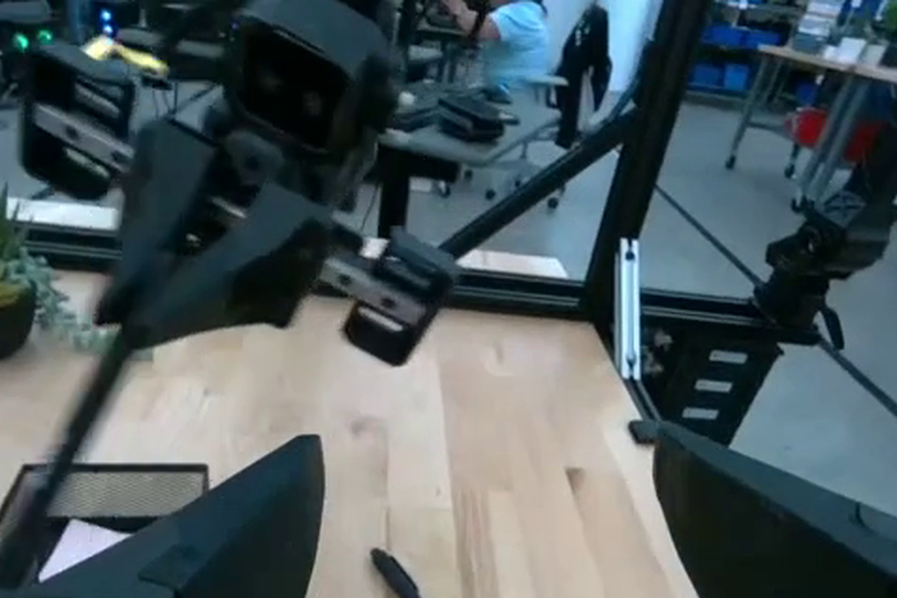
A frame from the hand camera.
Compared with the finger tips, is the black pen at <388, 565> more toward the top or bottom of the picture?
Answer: Bottom.
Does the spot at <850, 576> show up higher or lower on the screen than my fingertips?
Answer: Lower.
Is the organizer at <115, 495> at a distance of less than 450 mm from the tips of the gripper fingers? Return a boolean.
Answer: True
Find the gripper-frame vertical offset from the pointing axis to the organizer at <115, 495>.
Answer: Down by 150 mm.
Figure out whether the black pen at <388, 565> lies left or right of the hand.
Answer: Left.
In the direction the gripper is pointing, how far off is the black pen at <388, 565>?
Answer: About 204 mm.
